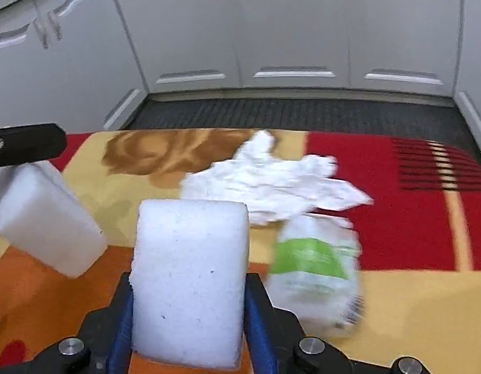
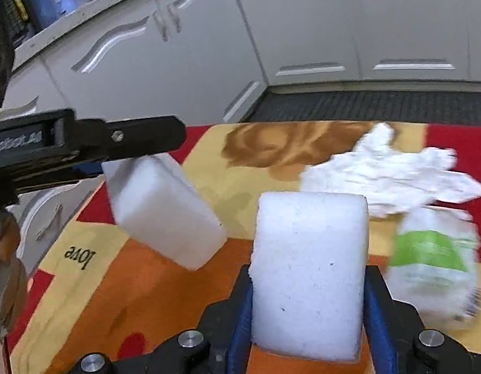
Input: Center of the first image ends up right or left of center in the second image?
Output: right
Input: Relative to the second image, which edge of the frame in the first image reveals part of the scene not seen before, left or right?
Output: right
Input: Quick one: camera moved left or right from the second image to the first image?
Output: right
